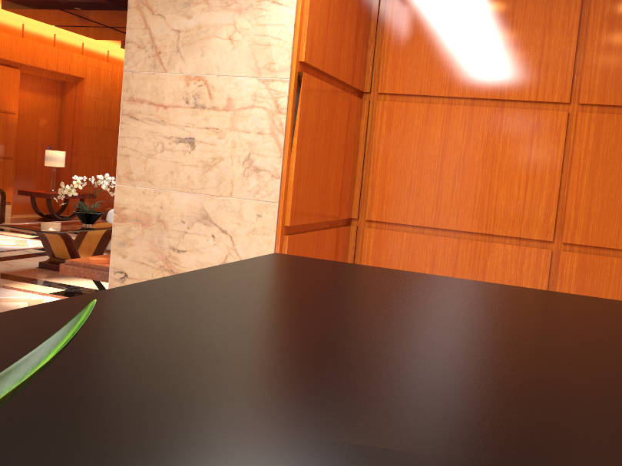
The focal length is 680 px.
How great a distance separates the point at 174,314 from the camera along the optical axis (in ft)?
3.32

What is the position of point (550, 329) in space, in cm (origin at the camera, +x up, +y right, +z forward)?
(-16, 41, 115)

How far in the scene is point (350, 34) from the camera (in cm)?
388

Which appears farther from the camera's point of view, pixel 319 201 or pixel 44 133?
pixel 44 133

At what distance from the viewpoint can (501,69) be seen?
398cm

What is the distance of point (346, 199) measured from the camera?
13.7 feet

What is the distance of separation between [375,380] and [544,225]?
3424 millimetres

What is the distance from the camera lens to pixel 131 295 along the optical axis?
3.65 feet

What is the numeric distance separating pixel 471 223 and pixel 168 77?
6.39 feet

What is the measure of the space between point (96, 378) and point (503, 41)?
3.75 meters

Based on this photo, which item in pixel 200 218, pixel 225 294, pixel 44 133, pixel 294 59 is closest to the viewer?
pixel 225 294

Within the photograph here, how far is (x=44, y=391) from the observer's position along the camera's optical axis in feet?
2.14

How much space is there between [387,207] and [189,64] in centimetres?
154

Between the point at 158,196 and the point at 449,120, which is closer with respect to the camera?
the point at 158,196

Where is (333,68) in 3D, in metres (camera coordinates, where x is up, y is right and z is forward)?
(0.89, 0.12, 3.68)

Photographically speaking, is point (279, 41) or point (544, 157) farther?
point (544, 157)

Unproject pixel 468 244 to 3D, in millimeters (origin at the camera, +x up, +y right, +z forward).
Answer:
(-69, 949, 4102)

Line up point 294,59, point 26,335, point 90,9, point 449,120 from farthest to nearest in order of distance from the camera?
1. point 90,9
2. point 449,120
3. point 294,59
4. point 26,335

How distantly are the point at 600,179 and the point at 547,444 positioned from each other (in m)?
3.54

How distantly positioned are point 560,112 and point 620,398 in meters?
3.38

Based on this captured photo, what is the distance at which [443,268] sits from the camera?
4.16 metres

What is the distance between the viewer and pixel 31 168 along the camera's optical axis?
13113 mm

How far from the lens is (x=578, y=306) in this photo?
55.3 inches
